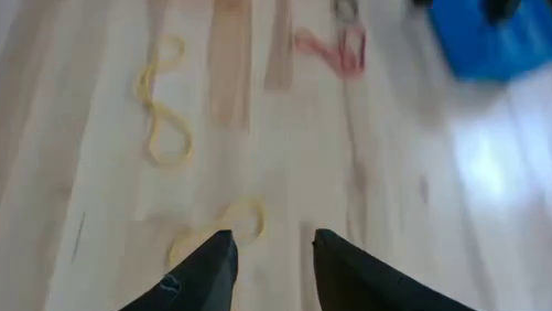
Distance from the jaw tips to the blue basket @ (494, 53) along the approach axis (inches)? 11 inches.
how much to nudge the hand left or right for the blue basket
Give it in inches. Right: 9 inches.
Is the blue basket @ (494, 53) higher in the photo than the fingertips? Yes.
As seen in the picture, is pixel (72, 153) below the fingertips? No.
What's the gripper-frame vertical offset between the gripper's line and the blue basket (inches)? Up: 2 inches.
